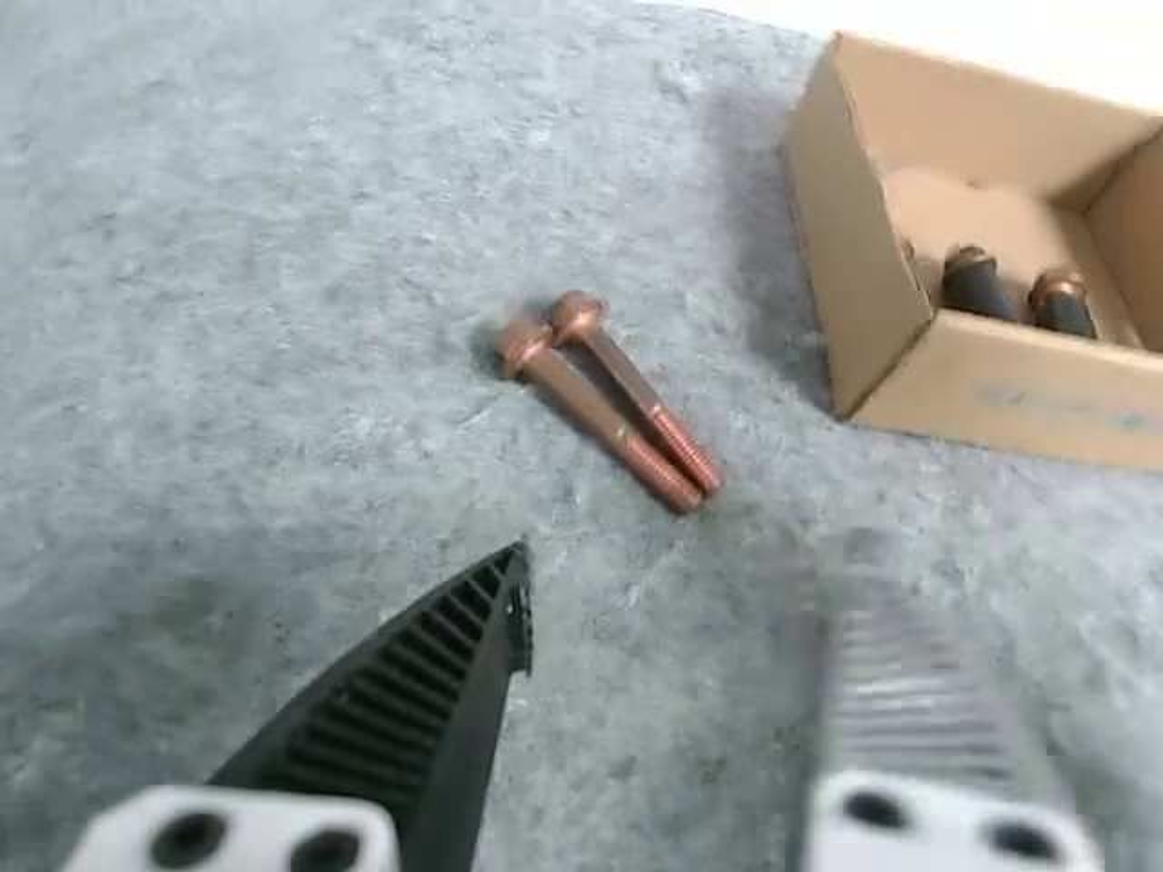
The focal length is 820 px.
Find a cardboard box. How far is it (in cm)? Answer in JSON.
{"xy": [934, 153], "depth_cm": 36.3}
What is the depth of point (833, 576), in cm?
23.7
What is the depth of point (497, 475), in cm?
22.9
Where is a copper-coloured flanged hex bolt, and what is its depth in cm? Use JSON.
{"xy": [522, 340], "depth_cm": 24.1}
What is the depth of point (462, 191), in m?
0.29
